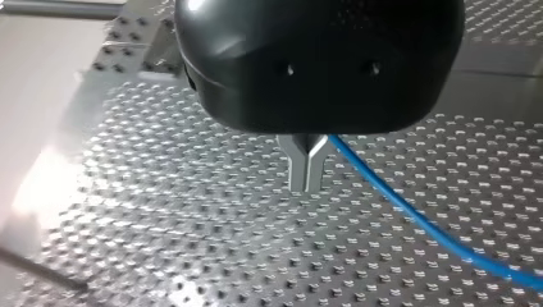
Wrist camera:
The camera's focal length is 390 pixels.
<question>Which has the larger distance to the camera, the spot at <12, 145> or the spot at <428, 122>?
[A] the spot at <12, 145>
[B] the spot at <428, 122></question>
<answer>[A]</answer>
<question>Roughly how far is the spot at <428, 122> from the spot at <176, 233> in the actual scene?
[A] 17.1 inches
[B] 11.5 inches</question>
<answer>[B]</answer>
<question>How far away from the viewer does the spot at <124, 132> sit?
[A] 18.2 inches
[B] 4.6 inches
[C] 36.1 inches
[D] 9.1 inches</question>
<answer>[A]</answer>
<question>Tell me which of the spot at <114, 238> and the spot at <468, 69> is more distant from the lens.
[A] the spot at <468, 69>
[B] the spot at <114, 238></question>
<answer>[A]</answer>
